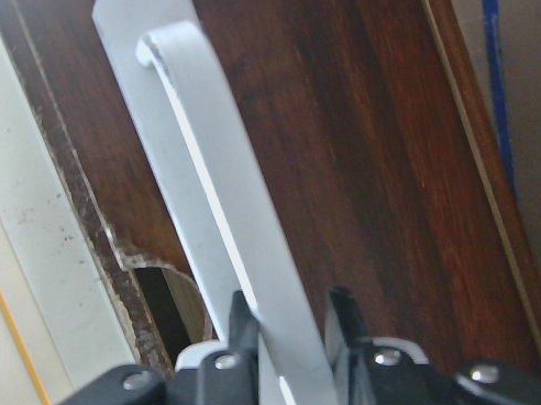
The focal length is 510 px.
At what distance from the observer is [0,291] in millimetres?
213

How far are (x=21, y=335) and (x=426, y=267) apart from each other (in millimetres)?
188

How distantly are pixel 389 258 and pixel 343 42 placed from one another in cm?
10.7

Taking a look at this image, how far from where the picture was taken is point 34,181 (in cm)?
21.5

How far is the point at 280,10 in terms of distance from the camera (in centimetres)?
23.7

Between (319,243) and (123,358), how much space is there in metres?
0.102

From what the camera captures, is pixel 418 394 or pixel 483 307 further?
pixel 483 307

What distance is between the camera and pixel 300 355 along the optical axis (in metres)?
0.136

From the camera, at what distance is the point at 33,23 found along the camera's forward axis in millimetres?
200

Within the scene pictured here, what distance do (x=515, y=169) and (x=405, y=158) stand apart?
59 mm

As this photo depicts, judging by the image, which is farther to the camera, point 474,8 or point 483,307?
point 483,307

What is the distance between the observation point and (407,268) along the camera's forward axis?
0.256m

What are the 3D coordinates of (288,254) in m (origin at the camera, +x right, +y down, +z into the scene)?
(0.005, 0.013, 0.133)

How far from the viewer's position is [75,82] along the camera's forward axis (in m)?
0.206

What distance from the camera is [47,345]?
21.8cm

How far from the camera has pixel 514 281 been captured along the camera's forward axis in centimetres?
27.3

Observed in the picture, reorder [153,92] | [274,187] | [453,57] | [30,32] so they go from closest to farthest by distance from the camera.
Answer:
[153,92] → [30,32] → [274,187] → [453,57]

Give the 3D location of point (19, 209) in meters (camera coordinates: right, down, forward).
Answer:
(-0.105, 0.003, 0.214)

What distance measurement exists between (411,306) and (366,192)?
61 millimetres

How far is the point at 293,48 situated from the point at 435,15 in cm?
7.7

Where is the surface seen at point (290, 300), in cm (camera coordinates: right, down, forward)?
(0.5, 2.5, 13.4)

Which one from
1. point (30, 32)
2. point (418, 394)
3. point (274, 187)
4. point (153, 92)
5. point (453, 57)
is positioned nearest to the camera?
point (418, 394)

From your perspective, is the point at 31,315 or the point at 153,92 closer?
the point at 153,92
